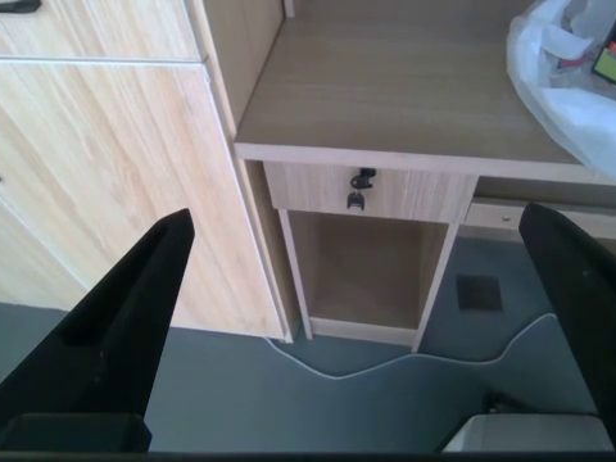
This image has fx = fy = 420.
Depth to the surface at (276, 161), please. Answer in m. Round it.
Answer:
0.57 m
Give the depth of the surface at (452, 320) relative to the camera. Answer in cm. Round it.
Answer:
114 cm
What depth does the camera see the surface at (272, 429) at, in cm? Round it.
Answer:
101 cm
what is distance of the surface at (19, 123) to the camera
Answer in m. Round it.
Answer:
0.59 m
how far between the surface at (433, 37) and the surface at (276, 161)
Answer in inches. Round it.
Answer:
14 in
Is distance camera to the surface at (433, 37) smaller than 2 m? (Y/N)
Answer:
Y
